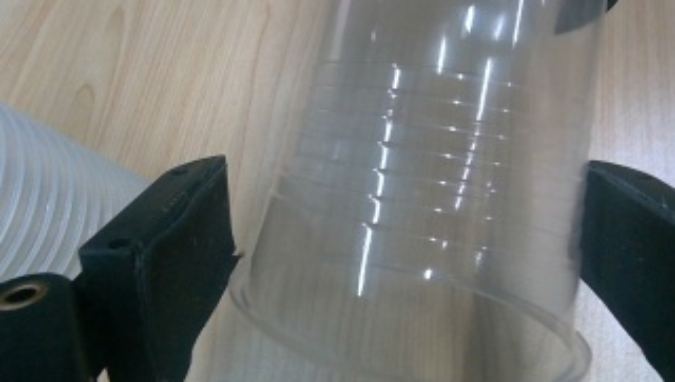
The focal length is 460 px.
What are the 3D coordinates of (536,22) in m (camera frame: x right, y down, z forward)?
(0.041, -0.035, 0.090)

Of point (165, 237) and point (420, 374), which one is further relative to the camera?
point (420, 374)

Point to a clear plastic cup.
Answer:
(441, 180)

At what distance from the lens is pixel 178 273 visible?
0.08m

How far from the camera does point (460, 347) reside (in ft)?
0.47

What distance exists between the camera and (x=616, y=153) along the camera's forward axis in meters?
0.16

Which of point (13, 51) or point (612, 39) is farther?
point (13, 51)

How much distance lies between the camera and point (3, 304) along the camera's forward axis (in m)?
0.06

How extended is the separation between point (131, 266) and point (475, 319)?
4.41 inches

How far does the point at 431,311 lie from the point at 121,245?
0.11 meters

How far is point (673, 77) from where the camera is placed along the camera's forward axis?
0.16 metres

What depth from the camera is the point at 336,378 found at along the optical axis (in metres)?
0.16

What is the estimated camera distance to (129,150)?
21.9cm

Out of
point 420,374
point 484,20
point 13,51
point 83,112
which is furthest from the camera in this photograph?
point 13,51

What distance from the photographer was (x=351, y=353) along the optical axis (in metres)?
0.16

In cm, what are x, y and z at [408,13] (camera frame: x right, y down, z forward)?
(1.5, -3.7, 9.3)

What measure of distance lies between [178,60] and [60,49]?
0.08m

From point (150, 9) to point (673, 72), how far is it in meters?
0.25
